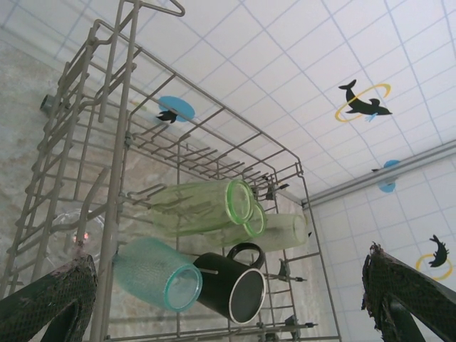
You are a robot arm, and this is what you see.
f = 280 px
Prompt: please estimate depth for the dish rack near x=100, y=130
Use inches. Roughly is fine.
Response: 18 in

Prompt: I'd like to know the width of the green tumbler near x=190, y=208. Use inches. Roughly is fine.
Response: 3 in

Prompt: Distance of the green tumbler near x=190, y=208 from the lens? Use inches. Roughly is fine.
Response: 15 in

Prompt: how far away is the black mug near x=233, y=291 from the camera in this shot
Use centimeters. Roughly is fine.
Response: 38 cm

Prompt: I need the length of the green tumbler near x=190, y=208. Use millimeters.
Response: 158 mm

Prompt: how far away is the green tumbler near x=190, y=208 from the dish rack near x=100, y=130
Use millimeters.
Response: 211 mm

